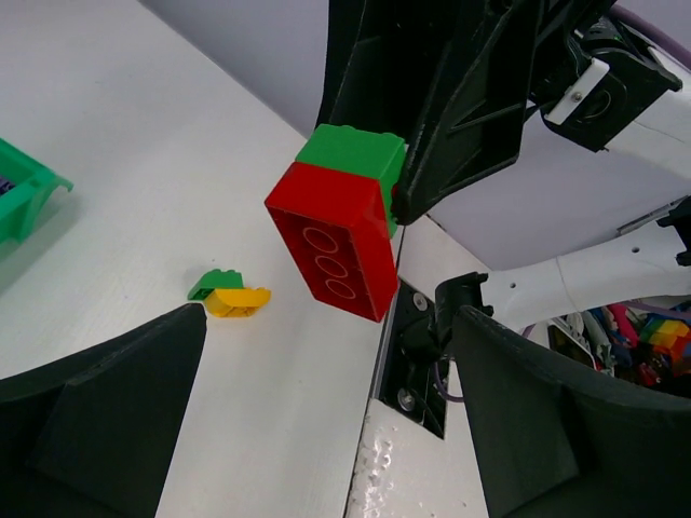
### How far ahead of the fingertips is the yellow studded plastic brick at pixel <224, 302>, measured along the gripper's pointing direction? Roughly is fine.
15 cm in the pointing direction.

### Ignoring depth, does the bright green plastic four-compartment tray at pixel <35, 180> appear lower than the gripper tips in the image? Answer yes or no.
No.

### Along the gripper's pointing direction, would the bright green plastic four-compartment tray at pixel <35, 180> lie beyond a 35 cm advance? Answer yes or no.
no

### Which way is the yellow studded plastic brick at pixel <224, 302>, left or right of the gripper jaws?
Pretty sure it's left.

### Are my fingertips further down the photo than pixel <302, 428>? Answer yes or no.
No.

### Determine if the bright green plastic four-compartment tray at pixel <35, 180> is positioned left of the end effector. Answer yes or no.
yes

